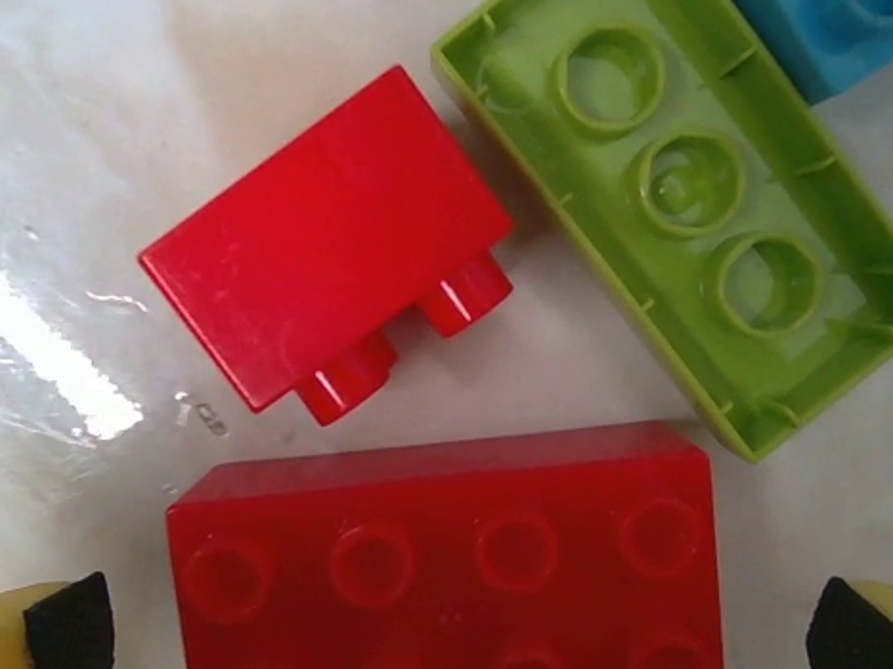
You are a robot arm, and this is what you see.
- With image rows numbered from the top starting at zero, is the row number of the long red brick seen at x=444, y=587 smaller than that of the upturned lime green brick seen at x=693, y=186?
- No.
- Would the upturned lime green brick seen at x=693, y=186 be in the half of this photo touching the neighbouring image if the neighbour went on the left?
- No.
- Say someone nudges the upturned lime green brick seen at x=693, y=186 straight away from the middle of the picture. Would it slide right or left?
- Right.
